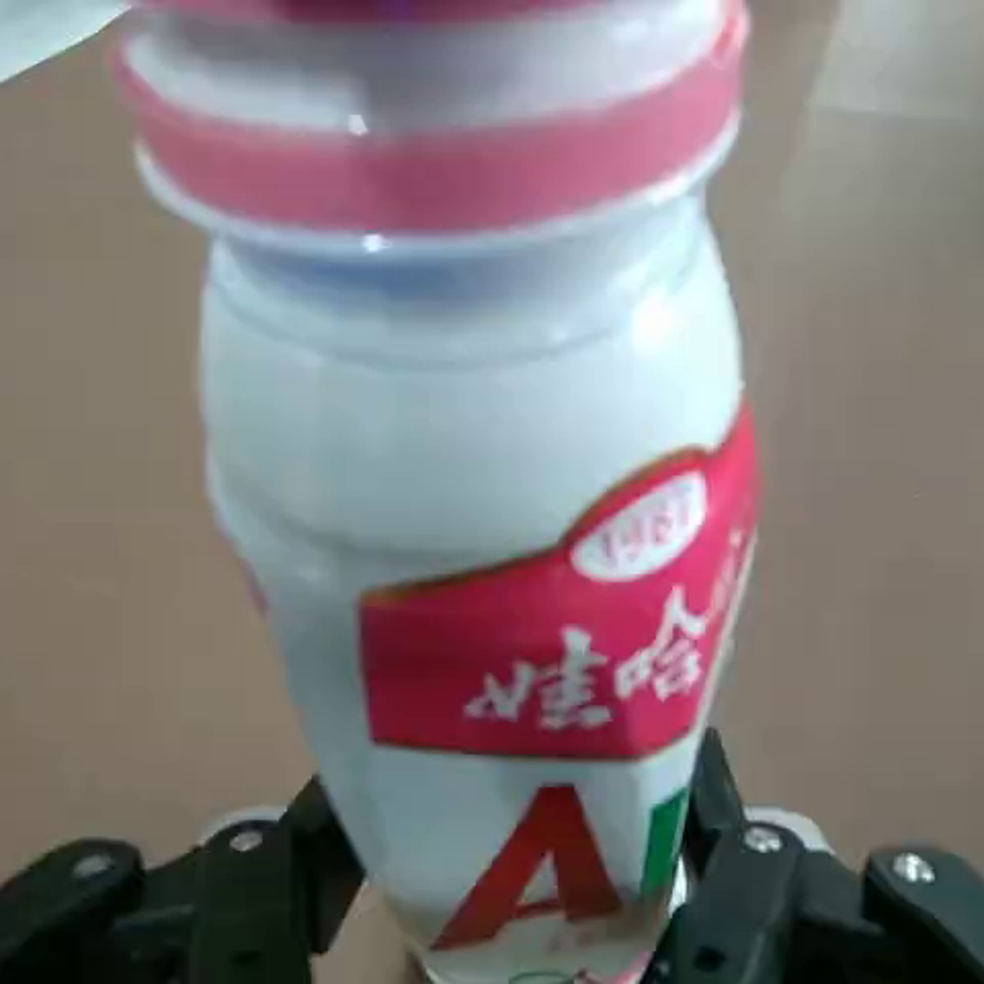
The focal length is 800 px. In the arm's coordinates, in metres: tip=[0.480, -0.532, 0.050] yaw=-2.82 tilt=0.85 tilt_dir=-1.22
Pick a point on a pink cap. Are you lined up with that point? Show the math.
Pink cap: pixel (525, 173)
Where the gripper would land if lowered straight down: (553, 847)
Error right in the picture ≈ 0.012 m, ignoring height (the point only appears left of the landing spot because of the viewpoint)
Error up in the picture ≈ -0.019 m, ignoring height (the point only appears above the landing spot because of the viewpoint)
Picture right, in the arm's axes = (cos(yaw), sin(yaw)) = (cos(-2.82), sin(-2.82)) = (-0.949, -0.316)
Picture up, in the arm's axes = (-sin(yaw), cos(yaw)) = (0.316, -0.949)
Move = error right × picture right + error up × picture up = 0.012 × (-0.949, -0.316) + (-0.019) × (0.316, -0.949) = (-0.017, 0.014) m
Target = tip + move = (0.480, -0.532) + (-0.017, 0.014) = (0.463, -0.518) m
Distance to move = √((-0.017)² + 0.014²) = 0.022 m
Lined up (within 0.02 m)? 0.022 ≥ 0.02, so no
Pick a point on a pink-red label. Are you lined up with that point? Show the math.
Pink-red label: pixel (570, 650)
Where the gripper would land if lowered straight down: (553, 847)
Error right in the picture ≈ 0.013 m
Error up in the picture ≈ -0.031 m, ignoring height (the point only appears above the landing spot because of the viewpoint)
Picture right, in the arm's axes = (cos(yaw), sin(yaw)) = (cos(-2.82), sin(-2.82)) = (-0.949, -0.316)
Picture up, in the arm's axes = (-sin(yaw), cos(yaw)) = (0.316, -0.949)
Move = error right × picture right + error up × picture up = 0.013 × (-0.949, -0.316) + (-0.031) × (0.316, -0.949) = (-0.022, 0.025) m
Target = tip + move = (0.480, -0.532) + (-0.022, 0.025) = (0.458, -0.507) m
Distance to move = √((-0.022)² + 0.025²) = 0.033 m
Lined up (within 0.02 m)? 0.033 ≥ 0.02, so no
